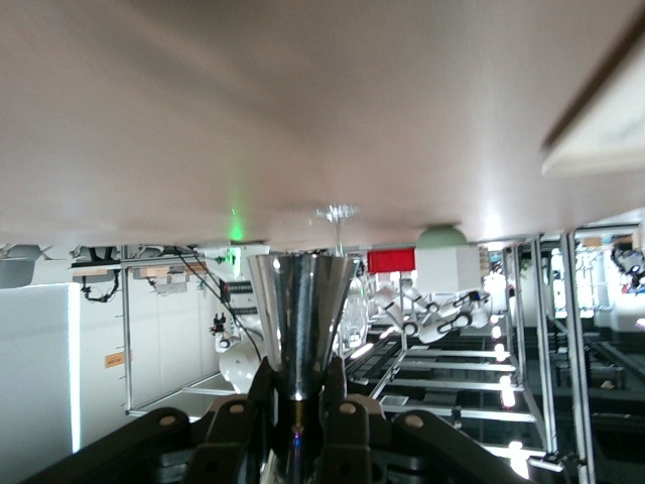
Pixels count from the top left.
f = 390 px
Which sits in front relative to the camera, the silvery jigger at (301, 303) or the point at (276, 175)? the silvery jigger at (301, 303)
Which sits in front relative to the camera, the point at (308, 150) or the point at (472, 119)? the point at (472, 119)
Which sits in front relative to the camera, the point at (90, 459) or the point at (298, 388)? the point at (90, 459)
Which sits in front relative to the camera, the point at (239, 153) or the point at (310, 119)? the point at (310, 119)
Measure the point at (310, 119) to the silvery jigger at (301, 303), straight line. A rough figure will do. 12 cm
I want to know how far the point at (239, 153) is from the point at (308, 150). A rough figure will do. 5 cm
